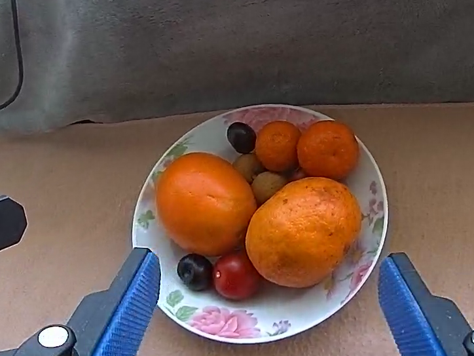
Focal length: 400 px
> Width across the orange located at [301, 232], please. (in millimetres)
70 millimetres
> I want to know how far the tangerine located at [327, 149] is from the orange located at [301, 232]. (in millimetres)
67 millimetres
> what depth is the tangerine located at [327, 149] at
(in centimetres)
26 centimetres
